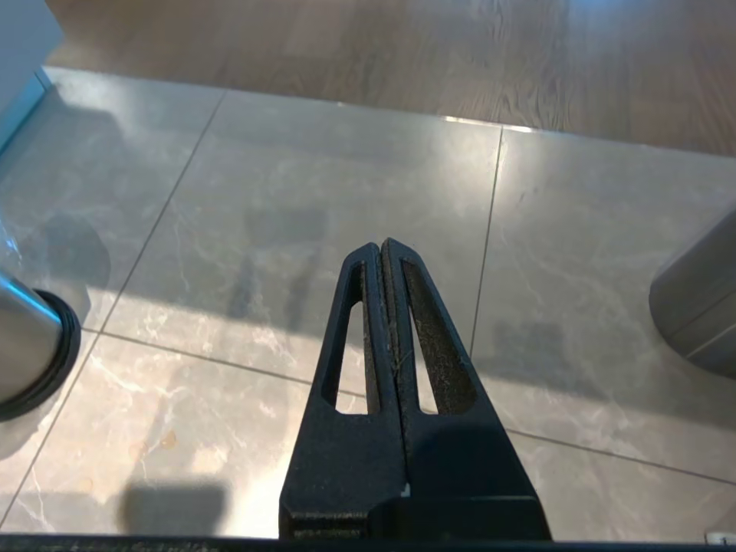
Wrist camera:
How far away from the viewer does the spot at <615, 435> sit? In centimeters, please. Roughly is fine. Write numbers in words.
sixty-nine centimetres

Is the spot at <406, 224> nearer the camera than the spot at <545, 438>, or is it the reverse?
the spot at <545, 438>

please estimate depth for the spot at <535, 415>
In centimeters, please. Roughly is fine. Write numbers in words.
seventy centimetres

